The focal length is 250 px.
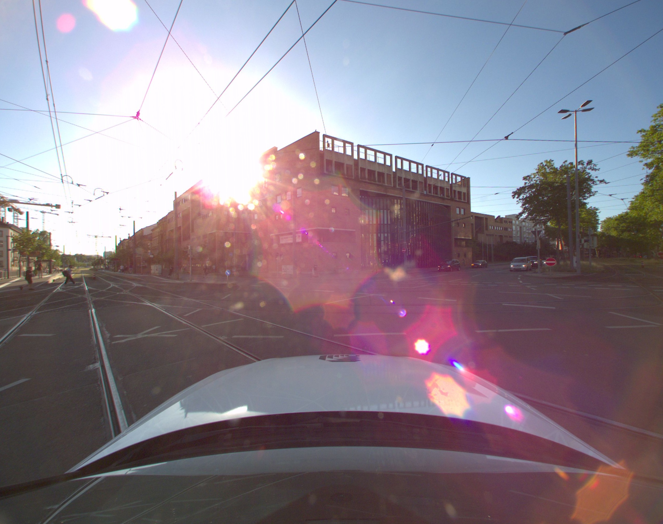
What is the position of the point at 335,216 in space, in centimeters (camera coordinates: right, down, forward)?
(-12, -651, 3671)

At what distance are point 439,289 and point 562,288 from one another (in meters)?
5.59

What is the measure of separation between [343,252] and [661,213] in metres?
50.0

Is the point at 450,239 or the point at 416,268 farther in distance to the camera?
the point at 450,239

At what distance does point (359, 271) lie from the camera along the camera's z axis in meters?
37.1

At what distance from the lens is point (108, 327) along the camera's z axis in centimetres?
629

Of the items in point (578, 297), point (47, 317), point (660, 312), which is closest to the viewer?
point (660, 312)

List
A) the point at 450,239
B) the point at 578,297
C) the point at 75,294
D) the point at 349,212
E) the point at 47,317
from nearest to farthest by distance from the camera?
the point at 47,317, the point at 578,297, the point at 75,294, the point at 349,212, the point at 450,239

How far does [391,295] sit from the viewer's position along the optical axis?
34.9 feet

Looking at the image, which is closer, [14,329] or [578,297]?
[14,329]

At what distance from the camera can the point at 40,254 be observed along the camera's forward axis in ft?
110

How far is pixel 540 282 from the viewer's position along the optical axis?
15115 mm

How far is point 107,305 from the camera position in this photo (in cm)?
1008

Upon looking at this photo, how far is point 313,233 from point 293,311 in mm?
28950

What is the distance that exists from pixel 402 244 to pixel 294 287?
28486 millimetres

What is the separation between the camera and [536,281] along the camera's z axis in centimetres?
1582

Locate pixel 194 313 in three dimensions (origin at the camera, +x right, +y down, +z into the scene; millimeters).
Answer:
(-4511, 1649, 7871)

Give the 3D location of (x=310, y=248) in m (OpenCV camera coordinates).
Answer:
(-3.74, -1.76, 36.10)

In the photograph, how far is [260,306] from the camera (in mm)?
8945

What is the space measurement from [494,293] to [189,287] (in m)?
18.4

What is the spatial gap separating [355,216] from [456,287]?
88.2 ft

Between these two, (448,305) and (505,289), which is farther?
(505,289)

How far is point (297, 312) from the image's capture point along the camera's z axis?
7770 millimetres
